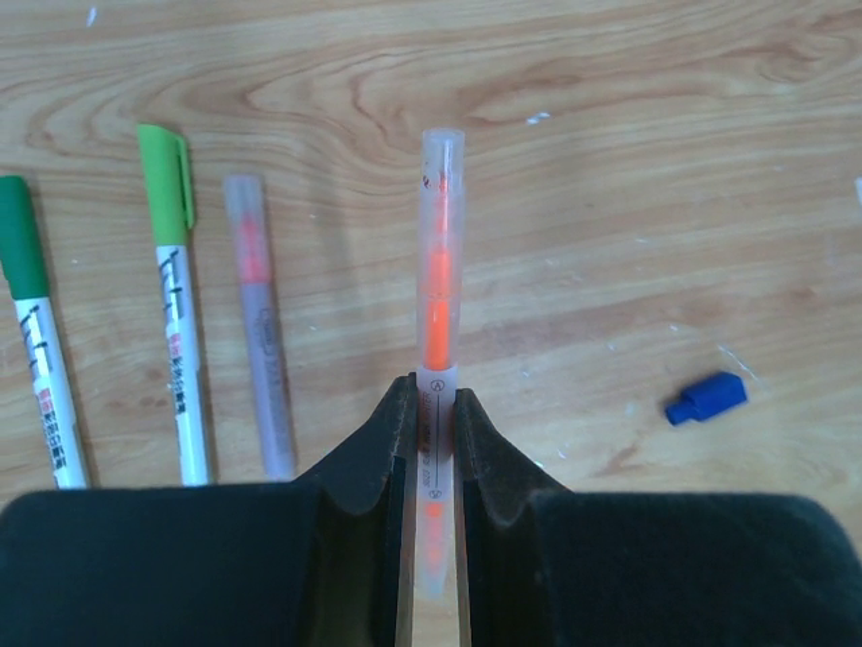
Question: Compute the real length of the blue pen cap at x=717, y=394. [centimeters]
Answer: 3.5

Question: To grasp the blue pen cap at x=717, y=394, what opening width is needed? [centimeters]
Answer: 1.5

Question: Is the blue pen cap at x=717, y=394 or is the orange highlighter pen at x=441, y=189 the farther one from the camera?
Answer: blue pen cap

Question: Judging from the image, how far is the blue pen cap at x=717, y=394 from the orange highlighter pen at x=441, y=189? [centimeters]
Answer: 16.5

